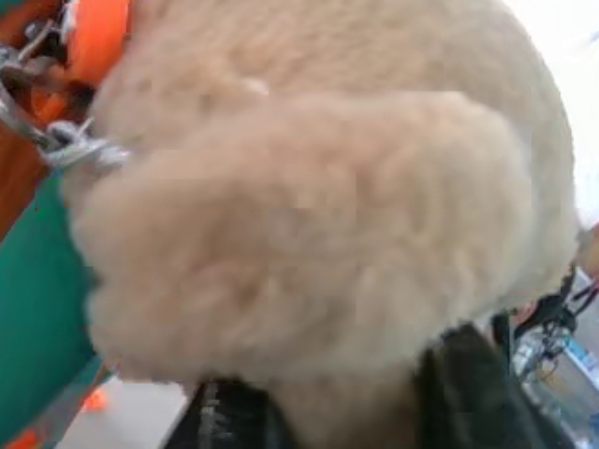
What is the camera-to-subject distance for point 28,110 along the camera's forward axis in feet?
0.292

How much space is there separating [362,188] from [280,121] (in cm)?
1.1

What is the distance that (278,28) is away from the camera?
0.264ft

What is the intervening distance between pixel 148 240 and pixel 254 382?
0.055 feet

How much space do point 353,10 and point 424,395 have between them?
4.2 centimetres

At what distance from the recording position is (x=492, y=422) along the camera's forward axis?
0.063m

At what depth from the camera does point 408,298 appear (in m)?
0.066

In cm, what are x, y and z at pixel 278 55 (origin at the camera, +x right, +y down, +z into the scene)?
(-0.2, -1.8, 7.8)

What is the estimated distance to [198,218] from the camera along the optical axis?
0.066 meters

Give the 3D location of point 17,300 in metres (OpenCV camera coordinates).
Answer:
(-0.034, 0.009, 0.084)

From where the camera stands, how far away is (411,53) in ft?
0.260

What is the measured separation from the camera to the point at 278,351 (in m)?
0.066

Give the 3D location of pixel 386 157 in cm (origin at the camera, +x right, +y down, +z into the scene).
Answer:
(0.8, -0.6, 6.5)

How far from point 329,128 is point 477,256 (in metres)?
0.019

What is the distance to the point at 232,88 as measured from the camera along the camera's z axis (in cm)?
7.5

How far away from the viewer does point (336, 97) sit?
72 mm
